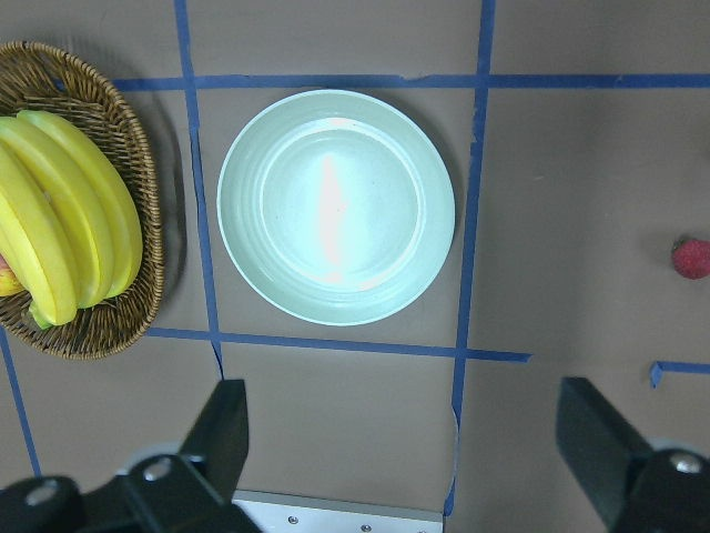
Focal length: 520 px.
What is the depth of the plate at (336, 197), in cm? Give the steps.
Actual span ≈ 19.5 cm
Opposite edges: (217, 207), (453, 207)
Span in pixels = 453 − 217 = 236 px
Depth = focal length × actual span ÷ span in pixels = 520 × 19.5 ÷ 236 = 43.0 cm
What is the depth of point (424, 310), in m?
0.467
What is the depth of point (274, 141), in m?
0.421
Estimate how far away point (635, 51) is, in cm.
37.6
